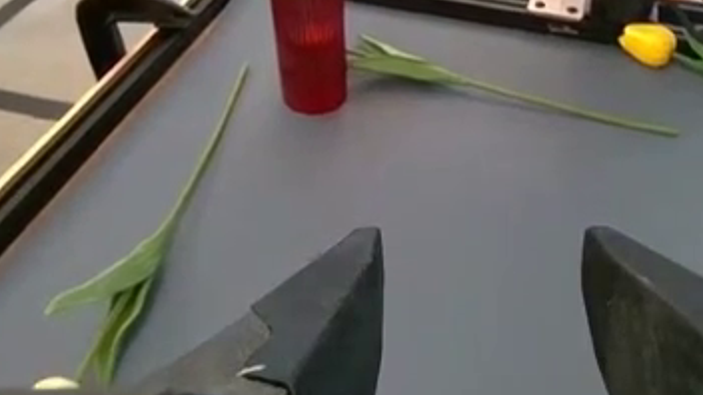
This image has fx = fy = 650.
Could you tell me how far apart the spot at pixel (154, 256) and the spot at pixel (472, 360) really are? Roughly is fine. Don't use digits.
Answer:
nineteen centimetres
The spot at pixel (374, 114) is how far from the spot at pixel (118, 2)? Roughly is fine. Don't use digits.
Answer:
twenty-four centimetres
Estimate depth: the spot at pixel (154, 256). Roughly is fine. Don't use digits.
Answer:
forty centimetres
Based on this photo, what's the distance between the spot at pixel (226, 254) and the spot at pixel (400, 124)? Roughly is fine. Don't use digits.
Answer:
sixteen centimetres
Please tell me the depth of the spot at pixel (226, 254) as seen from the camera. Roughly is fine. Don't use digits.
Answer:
forty-two centimetres
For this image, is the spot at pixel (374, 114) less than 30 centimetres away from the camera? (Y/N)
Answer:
N
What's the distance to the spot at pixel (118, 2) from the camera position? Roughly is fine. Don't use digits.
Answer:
fifty-five centimetres
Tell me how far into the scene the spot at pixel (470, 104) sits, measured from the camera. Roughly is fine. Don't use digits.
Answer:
fifty centimetres
